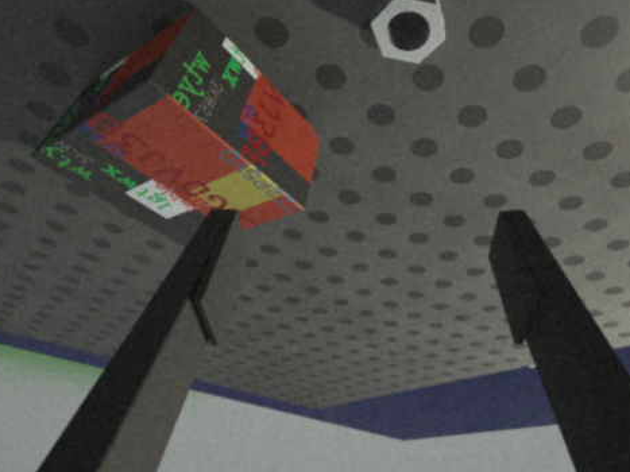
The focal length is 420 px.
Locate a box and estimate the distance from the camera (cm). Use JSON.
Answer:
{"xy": [185, 135], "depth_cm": 16.9}

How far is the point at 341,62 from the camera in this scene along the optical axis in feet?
0.605

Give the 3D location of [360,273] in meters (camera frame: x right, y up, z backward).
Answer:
(0.039, -0.030, -0.350)

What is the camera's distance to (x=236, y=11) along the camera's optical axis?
0.569 feet

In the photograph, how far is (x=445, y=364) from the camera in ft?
1.698

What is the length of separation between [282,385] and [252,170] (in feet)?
1.843

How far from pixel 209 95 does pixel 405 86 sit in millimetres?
86

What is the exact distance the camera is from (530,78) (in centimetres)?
17.2

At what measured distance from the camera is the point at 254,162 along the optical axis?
18.0 centimetres

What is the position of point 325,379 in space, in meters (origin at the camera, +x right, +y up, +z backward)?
(0.019, -0.202, -0.632)

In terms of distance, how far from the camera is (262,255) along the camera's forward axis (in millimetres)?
348

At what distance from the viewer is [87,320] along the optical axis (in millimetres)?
533

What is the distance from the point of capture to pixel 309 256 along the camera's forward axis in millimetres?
340

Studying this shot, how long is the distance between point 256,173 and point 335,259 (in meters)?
0.167

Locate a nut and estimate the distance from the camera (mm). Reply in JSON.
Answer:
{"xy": [408, 41], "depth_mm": 162}
